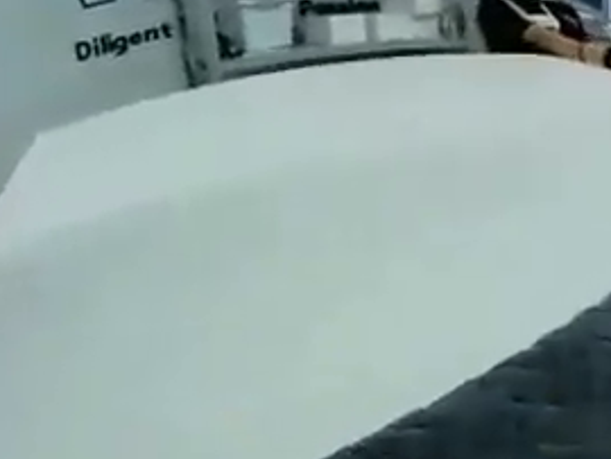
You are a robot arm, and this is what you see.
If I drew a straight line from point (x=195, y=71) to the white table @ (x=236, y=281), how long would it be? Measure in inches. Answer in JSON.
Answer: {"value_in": 98.8}
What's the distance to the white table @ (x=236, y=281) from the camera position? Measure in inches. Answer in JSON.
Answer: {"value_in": 9.7}
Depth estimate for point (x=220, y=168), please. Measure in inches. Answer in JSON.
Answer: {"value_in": 17.0}
